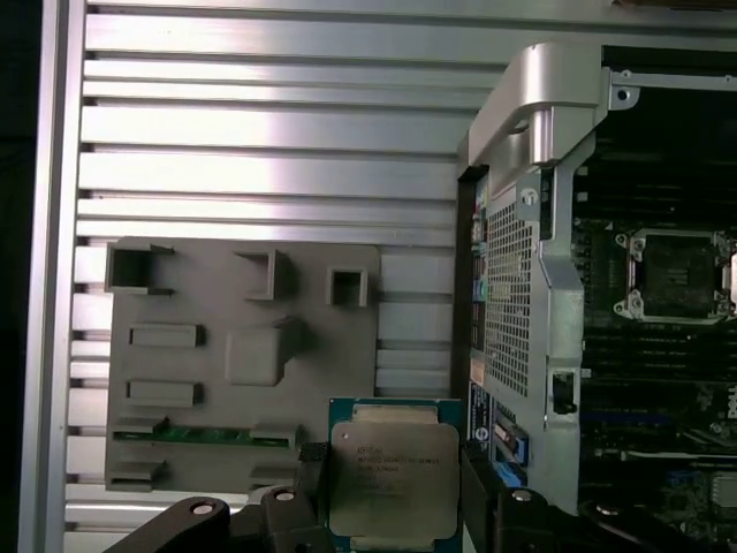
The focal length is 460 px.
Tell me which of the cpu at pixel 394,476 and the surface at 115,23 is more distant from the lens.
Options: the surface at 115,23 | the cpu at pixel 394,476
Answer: the surface at 115,23
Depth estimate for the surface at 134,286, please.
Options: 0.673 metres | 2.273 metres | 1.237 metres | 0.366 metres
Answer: 0.366 metres
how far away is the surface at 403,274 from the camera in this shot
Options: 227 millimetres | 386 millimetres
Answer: 386 millimetres
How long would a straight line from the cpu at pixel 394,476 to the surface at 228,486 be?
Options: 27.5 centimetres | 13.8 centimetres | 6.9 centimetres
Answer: 27.5 centimetres
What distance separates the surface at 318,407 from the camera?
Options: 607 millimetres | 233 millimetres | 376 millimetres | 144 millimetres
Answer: 376 millimetres
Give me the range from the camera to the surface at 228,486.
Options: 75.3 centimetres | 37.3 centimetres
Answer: 37.3 centimetres
